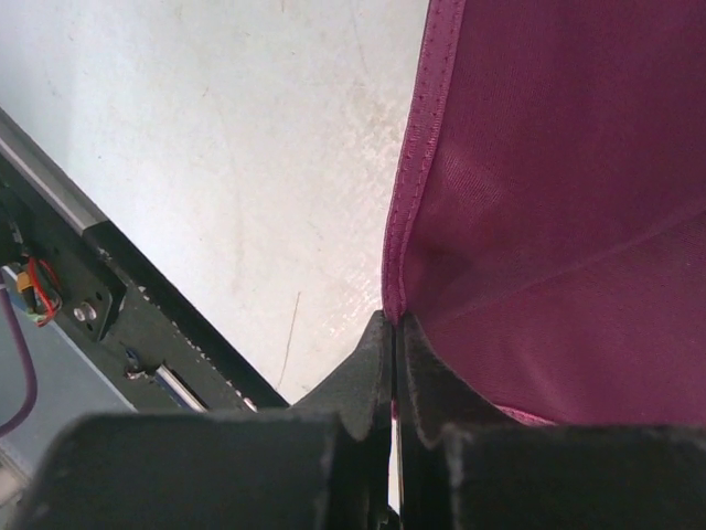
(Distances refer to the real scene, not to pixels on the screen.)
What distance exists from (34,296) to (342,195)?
277mm

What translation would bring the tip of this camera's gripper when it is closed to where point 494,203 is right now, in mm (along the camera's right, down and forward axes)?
(34, -37, 6)

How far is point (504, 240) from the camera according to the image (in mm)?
159

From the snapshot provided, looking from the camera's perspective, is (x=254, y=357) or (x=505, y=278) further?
(x=254, y=357)

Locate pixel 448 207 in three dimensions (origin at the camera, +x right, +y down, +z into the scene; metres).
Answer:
(0.034, -0.020, 0.163)

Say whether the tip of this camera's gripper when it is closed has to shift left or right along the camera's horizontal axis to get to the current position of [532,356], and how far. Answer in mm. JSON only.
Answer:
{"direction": "right", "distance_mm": 55}

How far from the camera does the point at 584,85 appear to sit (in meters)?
0.13

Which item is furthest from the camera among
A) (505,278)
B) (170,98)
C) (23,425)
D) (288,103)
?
(23,425)

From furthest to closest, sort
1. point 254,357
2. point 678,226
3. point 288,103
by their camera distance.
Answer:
point 254,357
point 288,103
point 678,226

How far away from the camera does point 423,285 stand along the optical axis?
182 mm

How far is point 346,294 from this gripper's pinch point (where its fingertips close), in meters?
0.07

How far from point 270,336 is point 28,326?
0.913 ft

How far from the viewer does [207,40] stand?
0.646ft

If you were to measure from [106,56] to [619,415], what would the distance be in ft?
0.89

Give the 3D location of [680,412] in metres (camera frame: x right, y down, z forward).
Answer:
(0.115, 0.052, 0.155)

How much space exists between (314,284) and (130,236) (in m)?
0.13

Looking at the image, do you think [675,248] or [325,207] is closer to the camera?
[675,248]

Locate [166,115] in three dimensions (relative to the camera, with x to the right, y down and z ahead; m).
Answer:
(-0.086, -0.069, 0.229)

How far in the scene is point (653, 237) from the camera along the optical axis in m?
0.14

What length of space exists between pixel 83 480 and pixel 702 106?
0.15 meters

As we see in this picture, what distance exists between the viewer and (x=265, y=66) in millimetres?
187

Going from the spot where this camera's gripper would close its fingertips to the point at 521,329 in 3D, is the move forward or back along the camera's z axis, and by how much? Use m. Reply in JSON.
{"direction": "forward", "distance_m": 0.025}

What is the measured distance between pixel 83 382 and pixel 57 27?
28.2 centimetres

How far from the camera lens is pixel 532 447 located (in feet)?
0.10

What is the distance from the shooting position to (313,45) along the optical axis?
0.17m

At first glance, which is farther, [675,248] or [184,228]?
[184,228]

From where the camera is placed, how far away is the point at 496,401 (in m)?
0.19
